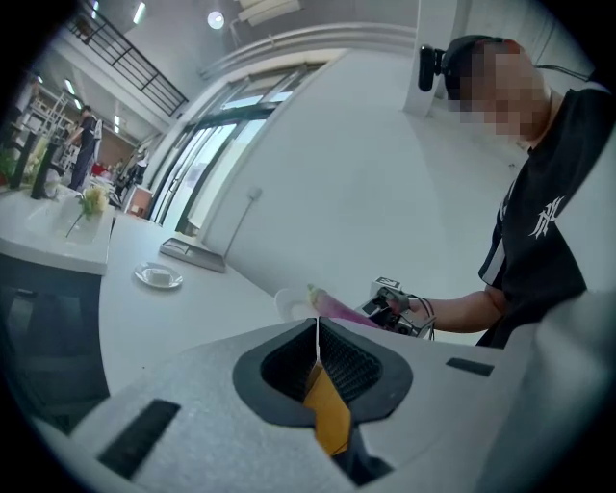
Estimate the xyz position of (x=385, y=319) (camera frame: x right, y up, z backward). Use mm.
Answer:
(143, -142, -250)

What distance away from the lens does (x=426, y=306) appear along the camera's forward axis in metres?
0.254

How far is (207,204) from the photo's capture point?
156.0 cm

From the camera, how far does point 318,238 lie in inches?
33.43

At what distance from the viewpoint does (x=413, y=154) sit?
0.800 m

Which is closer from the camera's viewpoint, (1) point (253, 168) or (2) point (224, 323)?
(2) point (224, 323)

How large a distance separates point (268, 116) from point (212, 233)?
2047 mm

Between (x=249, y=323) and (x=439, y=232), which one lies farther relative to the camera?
(x=439, y=232)

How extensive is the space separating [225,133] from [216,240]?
219.0cm

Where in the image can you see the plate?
(288,302)

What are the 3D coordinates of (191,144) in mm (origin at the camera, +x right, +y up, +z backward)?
(-2500, 2108, -2113)

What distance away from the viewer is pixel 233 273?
72.5cm

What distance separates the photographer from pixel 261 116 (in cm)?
177.8

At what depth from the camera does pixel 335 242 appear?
823 millimetres

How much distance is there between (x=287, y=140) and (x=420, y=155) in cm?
103.4

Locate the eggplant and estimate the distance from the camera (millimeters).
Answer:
(337, 304), 228 millimeters

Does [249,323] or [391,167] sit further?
[391,167]

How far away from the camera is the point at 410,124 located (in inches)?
33.09

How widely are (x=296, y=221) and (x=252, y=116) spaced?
7.818 ft
